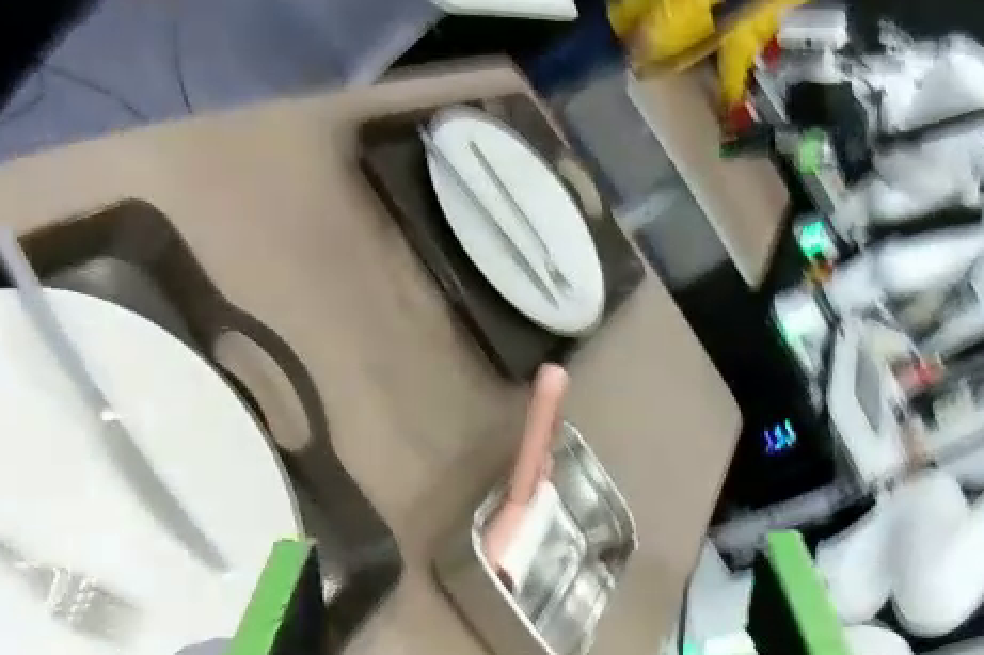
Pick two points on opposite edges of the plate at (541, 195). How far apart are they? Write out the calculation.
Actual span ≈ 27.2 cm
Edges: (444, 112), (590, 330)
Span in the image = √((590 - 444)² + (330 - 112)²) = 262 px
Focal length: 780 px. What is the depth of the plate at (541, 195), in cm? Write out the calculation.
Depth = focal length × actual span / span in the image = 780 × 27.2 / 262 = 81.0 cm
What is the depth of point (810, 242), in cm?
263.2
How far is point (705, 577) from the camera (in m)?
1.072
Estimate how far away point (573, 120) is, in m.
1.973
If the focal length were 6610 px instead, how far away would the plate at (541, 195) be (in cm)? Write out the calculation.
Depth = focal length × actual span / span in the image = 6610 × 27.2 / 262 = 686.2 cm
